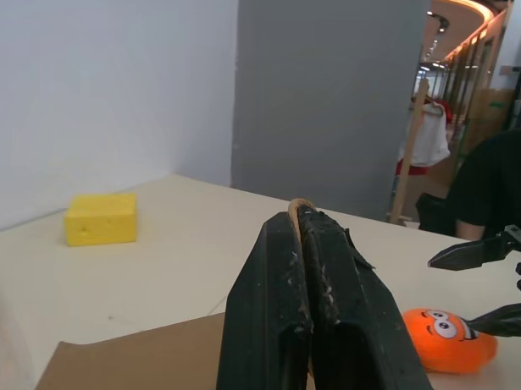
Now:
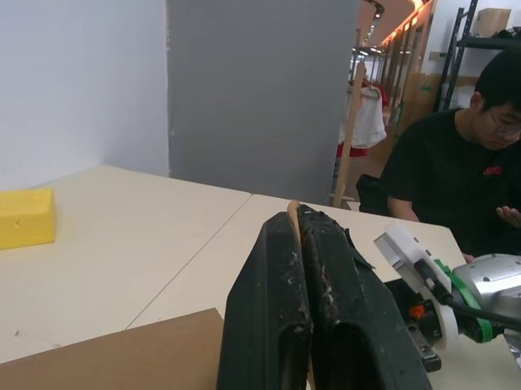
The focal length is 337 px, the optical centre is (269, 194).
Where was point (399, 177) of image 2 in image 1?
[464, 197]
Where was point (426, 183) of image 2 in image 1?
[494, 204]
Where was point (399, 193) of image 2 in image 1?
[464, 215]
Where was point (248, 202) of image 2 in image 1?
hidden
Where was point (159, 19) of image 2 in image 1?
[230, 41]
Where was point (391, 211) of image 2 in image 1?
[454, 231]
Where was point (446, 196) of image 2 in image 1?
[517, 219]
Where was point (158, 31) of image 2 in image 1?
[229, 52]
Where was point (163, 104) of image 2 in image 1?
[229, 119]
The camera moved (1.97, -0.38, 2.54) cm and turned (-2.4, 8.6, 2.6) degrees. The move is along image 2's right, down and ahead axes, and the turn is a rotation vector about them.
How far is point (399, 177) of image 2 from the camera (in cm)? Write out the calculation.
Match in image 1: (464, 197)
Lens distortion: small
Corrected for the turn = (464, 197) rotated by (2.4, -8.6, -2.6) degrees = (401, 176)
Parallax in x = 401 - 399 = 2 px, too small to triangulate
Depth by eye ≈ 93.0 cm
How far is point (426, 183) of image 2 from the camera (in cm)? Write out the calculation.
Match in image 1: (494, 204)
Lens distortion: small
Corrected for the turn = (494, 204) rotated by (2.4, -8.6, -2.6) degrees = (427, 181)
Parallax in y = 181 - 183 = -2 px, too small to triangulate
Depth by eye ≈ 91.7 cm
